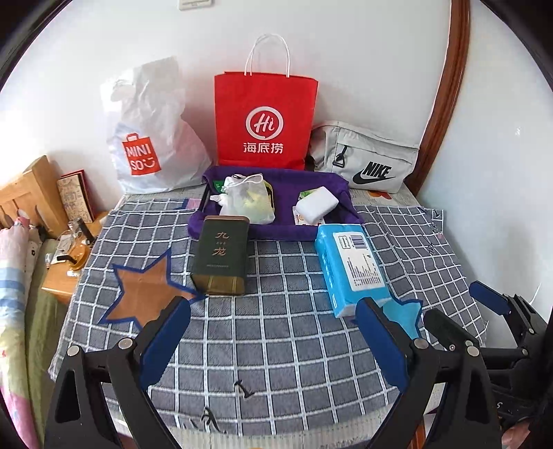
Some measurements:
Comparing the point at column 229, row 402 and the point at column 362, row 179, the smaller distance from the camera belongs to the point at column 229, row 402.
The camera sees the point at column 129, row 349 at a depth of 61 millimetres.
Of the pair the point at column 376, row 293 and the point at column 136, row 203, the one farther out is the point at column 136, row 203.
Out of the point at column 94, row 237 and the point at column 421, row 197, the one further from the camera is the point at column 421, row 197.
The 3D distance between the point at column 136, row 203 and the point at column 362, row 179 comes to 599 millimetres.
